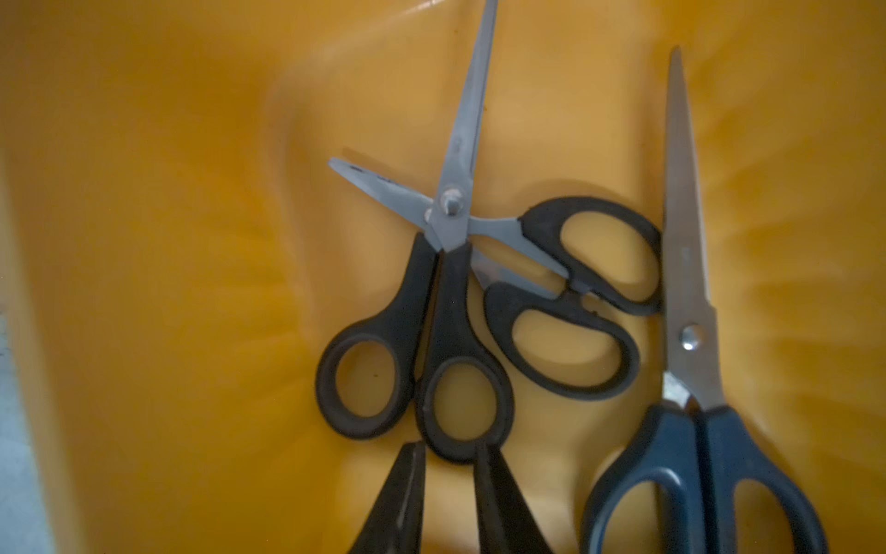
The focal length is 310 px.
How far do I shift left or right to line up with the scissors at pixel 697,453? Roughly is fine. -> I'd say 8 centimetres right.
